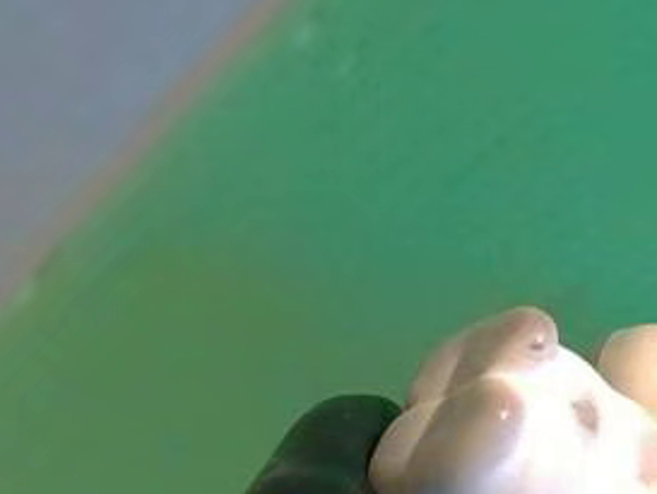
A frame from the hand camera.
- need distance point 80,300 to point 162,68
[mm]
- Approximately 33 mm.
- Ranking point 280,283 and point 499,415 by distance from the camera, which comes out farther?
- Point 280,283.
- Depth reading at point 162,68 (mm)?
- Approximately 126 mm.
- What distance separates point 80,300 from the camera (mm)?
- Approximately 137 mm.
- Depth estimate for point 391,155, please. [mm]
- Approximately 114 mm.
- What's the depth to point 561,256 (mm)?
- Approximately 108 mm.
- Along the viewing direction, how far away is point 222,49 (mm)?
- Approximately 122 mm.
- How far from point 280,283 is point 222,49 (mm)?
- Approximately 28 mm.
